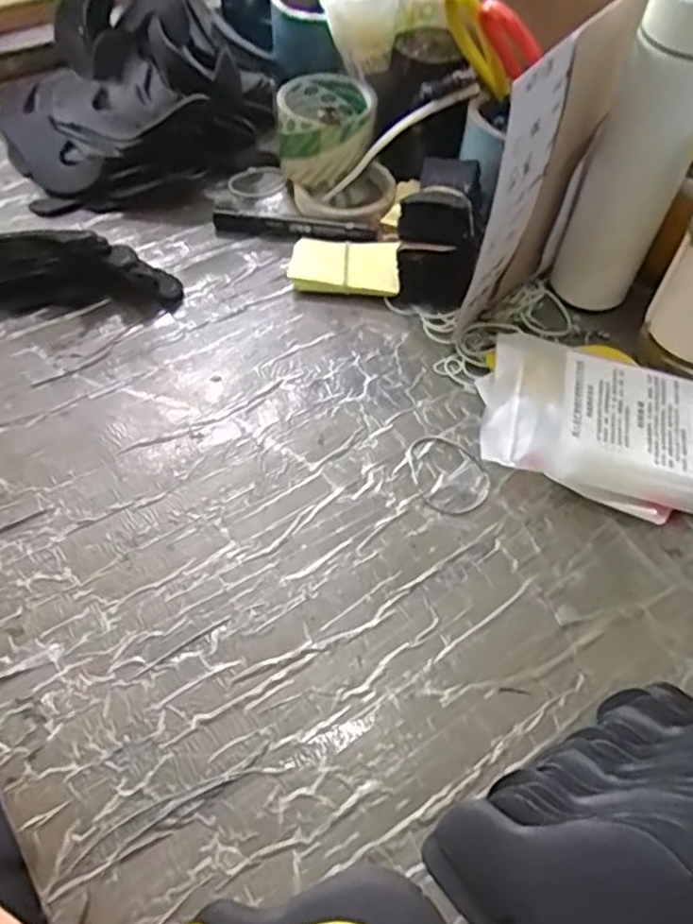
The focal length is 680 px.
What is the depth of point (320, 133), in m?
0.589
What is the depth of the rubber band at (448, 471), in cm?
46.9
